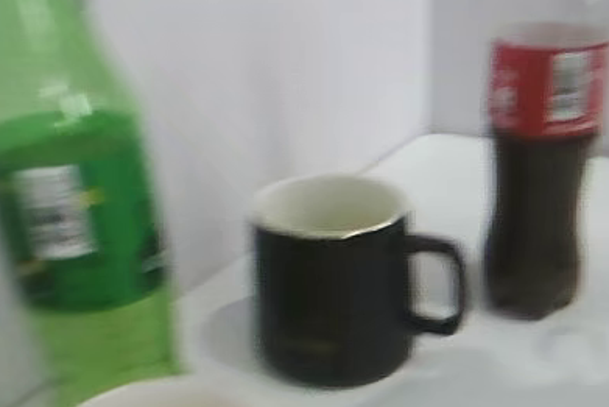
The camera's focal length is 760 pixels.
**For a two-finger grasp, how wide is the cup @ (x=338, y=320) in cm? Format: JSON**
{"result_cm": 10.3}

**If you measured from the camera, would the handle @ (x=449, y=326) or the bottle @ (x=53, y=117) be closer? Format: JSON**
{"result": "bottle"}

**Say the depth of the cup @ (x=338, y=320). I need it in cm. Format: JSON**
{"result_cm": 37.1}

